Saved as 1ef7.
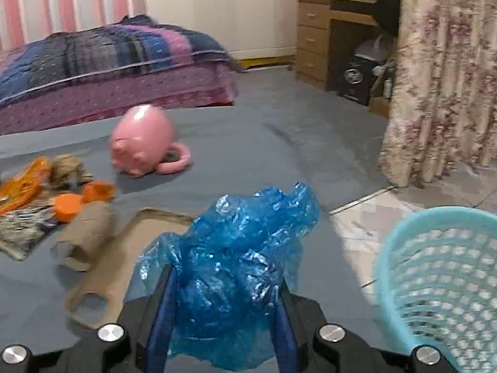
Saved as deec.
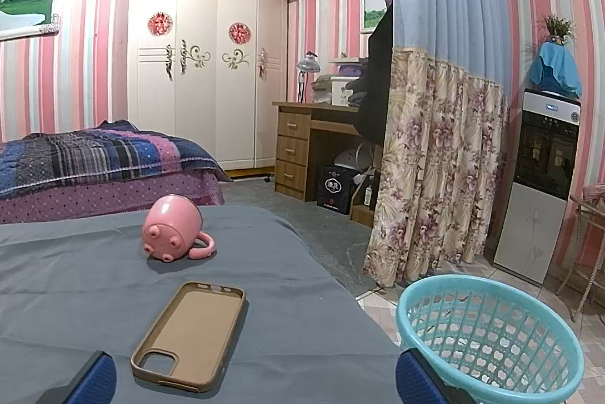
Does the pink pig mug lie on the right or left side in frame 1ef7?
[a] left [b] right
a
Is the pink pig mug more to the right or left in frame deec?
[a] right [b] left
b
